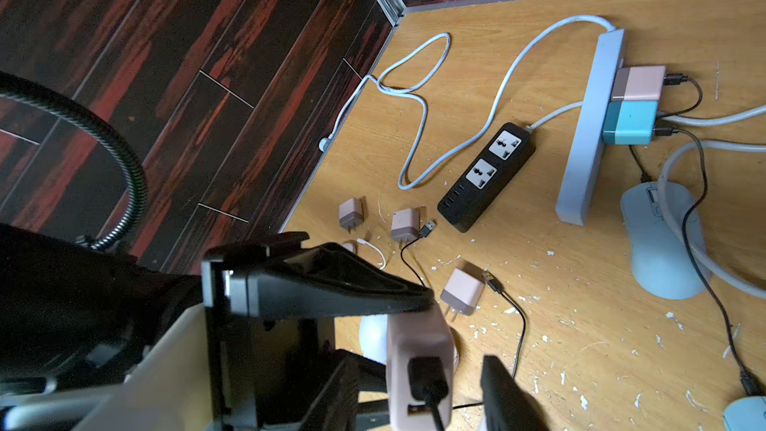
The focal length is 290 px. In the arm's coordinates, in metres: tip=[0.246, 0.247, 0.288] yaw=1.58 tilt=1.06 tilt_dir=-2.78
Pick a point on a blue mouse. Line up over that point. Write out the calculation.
Blue mouse: at (665, 273)
Spot straight below the gripper: (447, 375)
Error right in the image: about 0.112 m
Error up in the image: about 0.079 m
Image right, in the arm's axes = (cos(yaw), sin(yaw)) = (cos(1.58), sin(1.58)) = (-0.009, 1.000)
Image up, in the arm's axes = (-sin(yaw), cos(yaw)) = (-1.000, -0.009)
Move = error right * image right + error up * image up = 0.112 * (-0.009, 1.000) + 0.079 * (-1.000, -0.009) = (-0.080, 0.111) m
Goal = tip + move = (0.246, 0.247) + (-0.080, 0.111) = (0.166, 0.358) m
Length of the move = sqrt((-0.080)^2 + 0.111^2) = 0.137 m
Already lined up (within 0.02 m)? 0.137 >= 0.02, so no
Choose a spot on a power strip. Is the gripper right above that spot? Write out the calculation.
Power strip: at (506, 153)
Spot straight below the gripper: (447, 375)
Error right in the image: about -0.007 m, ignoring height (the point only appears right of the landing spot because of the viewpoint)
Error up in the image: about 0.254 m
Image right, in the arm's axes = (cos(yaw), sin(yaw)) = (cos(1.58), sin(1.58)) = (-0.009, 1.000)
Image up, in the arm's axes = (-sin(yaw), cos(yaw)) = (-1.000, -0.009)
Move = error right * image right + error up * image up = -0.007 * (-0.009, 1.000) + 0.254 * (-1.000, -0.009) = (-0.254, -0.009) m
Goal = tip + move = (0.246, 0.247) + (-0.254, -0.009) = (-0.008, 0.238) m
Length of the move = sqrt((-0.254)^2 + (-0.009)^2) = 0.254 m
Lined up (within 0.02 m)? 0.254 >= 0.02, so no
